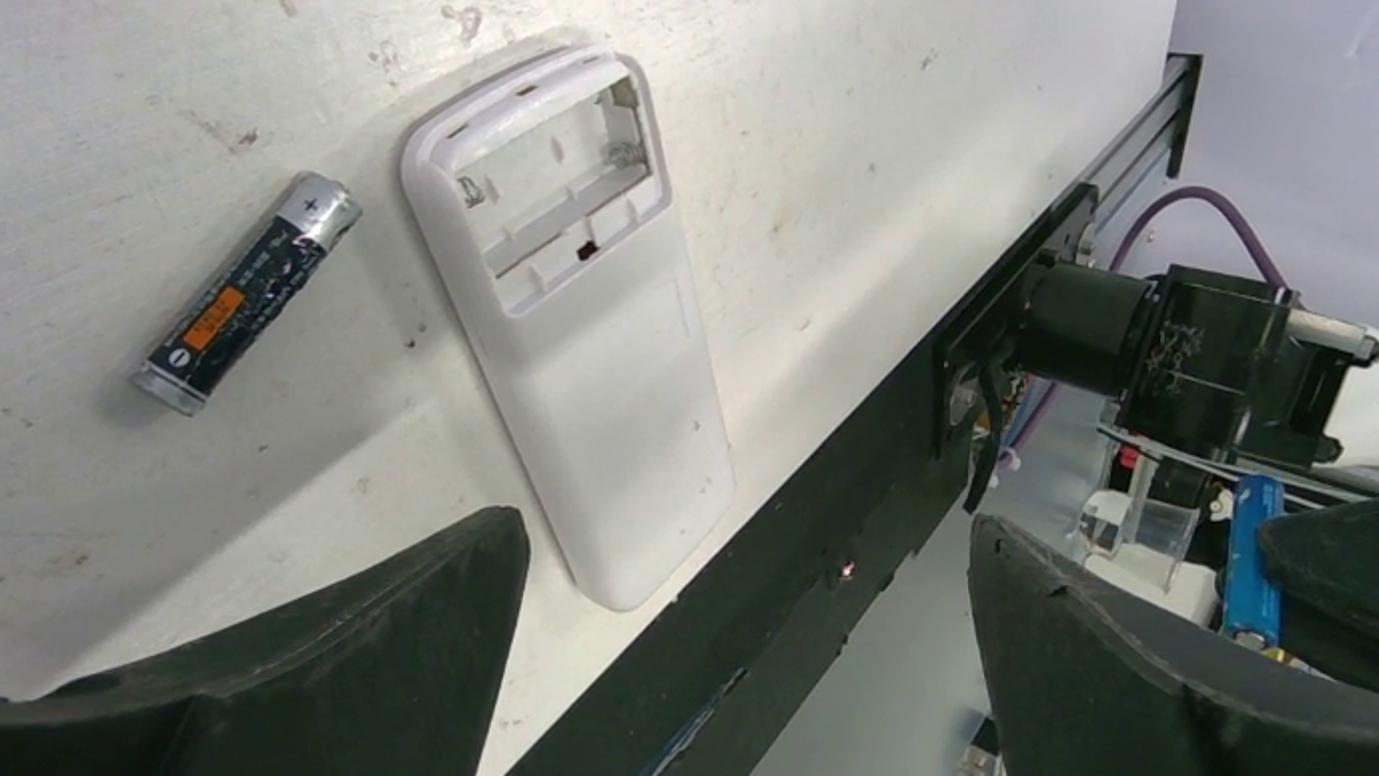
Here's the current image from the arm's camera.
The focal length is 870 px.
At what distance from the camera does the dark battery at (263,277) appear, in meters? 0.132
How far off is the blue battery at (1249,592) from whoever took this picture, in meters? 0.183
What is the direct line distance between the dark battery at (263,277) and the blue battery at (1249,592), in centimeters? 19.5
